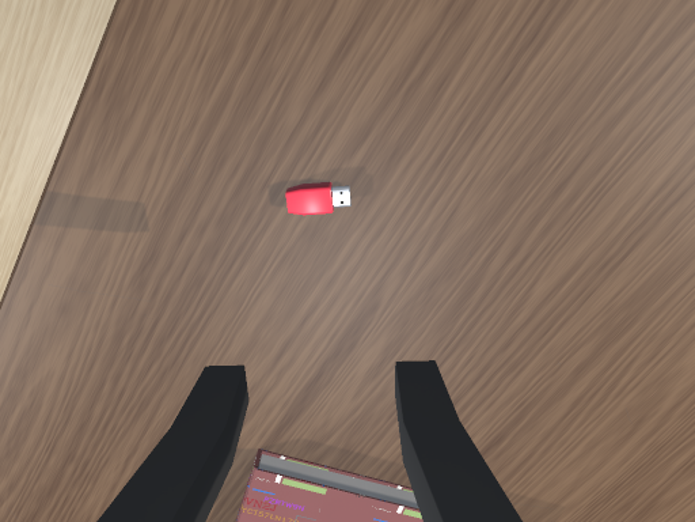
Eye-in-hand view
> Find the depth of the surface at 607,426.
0.258 meters
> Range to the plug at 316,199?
0.207 meters
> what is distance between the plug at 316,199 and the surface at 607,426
0.176 meters
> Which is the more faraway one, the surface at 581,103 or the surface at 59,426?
the surface at 59,426
